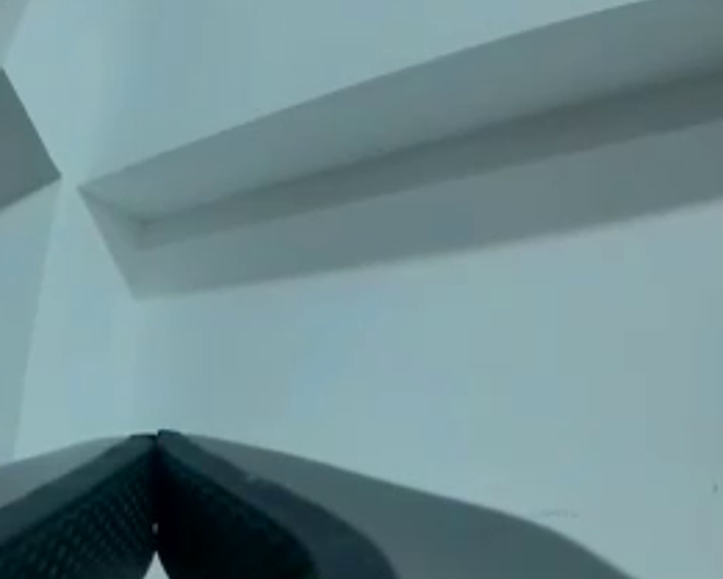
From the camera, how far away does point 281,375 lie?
0.516 m

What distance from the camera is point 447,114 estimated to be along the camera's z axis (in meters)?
0.495

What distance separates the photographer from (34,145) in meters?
0.461

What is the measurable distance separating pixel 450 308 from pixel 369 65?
269mm

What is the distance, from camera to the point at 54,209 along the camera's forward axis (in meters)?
0.471

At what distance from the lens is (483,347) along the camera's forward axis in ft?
1.524

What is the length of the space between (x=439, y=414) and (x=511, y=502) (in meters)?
0.112

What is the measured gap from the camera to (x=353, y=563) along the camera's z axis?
6.6 centimetres

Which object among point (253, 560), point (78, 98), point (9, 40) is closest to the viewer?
point (253, 560)

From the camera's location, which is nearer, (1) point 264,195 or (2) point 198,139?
(2) point 198,139

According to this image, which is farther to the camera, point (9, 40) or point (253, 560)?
point (9, 40)

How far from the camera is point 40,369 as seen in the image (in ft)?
1.366

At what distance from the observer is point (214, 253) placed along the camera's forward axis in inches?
22.80

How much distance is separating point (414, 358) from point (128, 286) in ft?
1.437

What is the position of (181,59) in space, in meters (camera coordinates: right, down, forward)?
(-0.232, -0.332, 0.508)

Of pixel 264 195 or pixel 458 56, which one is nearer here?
pixel 458 56

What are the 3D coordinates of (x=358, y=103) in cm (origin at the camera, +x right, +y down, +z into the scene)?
(0.7, -20.3, 45.9)

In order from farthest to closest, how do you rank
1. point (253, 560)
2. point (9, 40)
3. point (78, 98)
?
point (78, 98) > point (9, 40) > point (253, 560)

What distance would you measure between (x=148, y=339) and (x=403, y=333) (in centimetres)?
36.4

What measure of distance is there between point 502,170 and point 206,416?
0.469 m

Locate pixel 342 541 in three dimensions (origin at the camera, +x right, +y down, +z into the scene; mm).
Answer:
(0, 43, 71)

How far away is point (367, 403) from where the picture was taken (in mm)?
482

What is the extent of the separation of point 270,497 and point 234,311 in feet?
1.628
